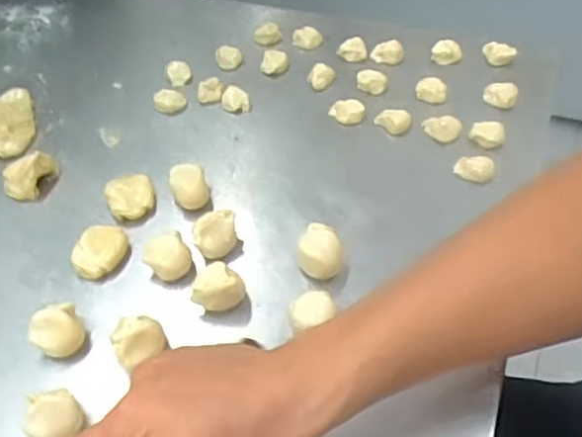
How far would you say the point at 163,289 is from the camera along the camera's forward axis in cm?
48.3

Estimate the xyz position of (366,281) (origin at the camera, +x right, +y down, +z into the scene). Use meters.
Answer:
(0.056, 0.047, 0.467)

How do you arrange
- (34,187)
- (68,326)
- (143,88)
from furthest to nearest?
(143,88) > (34,187) > (68,326)

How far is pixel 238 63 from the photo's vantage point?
0.628m

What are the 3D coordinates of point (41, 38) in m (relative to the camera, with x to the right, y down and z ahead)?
(-0.277, -0.201, 0.687)

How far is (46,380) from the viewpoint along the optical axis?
43.2cm

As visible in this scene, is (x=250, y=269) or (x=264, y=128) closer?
(x=250, y=269)

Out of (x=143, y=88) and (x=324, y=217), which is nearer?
(x=324, y=217)

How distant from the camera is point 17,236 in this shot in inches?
20.28

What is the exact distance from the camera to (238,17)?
2.221 ft

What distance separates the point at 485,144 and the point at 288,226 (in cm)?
18.5

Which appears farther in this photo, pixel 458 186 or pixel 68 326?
pixel 458 186

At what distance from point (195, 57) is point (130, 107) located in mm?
91

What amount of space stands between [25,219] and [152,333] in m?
0.182

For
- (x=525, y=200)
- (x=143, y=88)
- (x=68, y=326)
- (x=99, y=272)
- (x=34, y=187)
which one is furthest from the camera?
(x=143, y=88)

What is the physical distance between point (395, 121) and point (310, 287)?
7.18 inches

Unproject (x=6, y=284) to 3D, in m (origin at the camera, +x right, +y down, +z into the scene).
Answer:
(-0.223, 0.051, 0.488)

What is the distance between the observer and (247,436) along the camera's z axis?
0.290m

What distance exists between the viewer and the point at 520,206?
0.337m

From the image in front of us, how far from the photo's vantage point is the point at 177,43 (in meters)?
0.653

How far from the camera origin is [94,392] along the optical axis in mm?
436

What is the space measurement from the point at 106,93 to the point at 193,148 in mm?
132

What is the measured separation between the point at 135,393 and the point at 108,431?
2.1 centimetres
